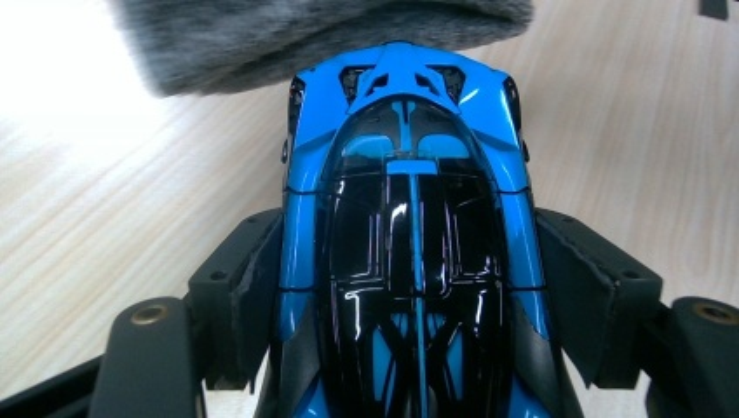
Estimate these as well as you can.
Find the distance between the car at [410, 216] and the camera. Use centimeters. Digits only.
7.6
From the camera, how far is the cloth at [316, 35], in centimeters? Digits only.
13.7
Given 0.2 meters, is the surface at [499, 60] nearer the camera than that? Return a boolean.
False
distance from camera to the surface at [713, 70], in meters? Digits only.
0.274
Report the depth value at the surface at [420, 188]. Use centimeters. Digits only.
7.8
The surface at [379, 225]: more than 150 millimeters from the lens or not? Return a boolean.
False
